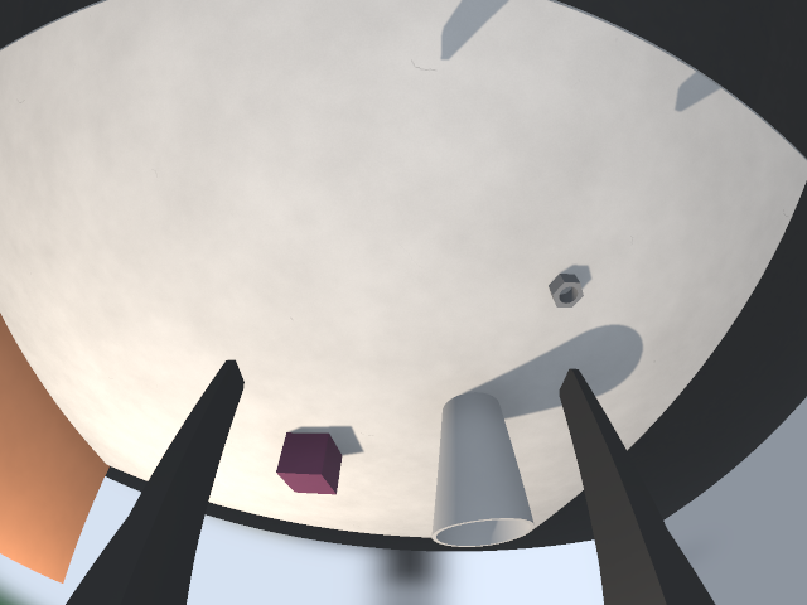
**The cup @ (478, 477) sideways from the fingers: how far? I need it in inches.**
That's 1.9in right.

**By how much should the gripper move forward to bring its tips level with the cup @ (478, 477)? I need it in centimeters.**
About 3.2cm, forward only.

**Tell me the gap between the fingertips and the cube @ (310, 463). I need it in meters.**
My estimate: 0.242m.

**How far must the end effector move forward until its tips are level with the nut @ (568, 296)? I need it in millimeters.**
Approx. 105mm.

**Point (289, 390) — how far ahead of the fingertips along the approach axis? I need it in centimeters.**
Close to 11.4cm.

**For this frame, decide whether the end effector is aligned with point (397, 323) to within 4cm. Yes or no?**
no

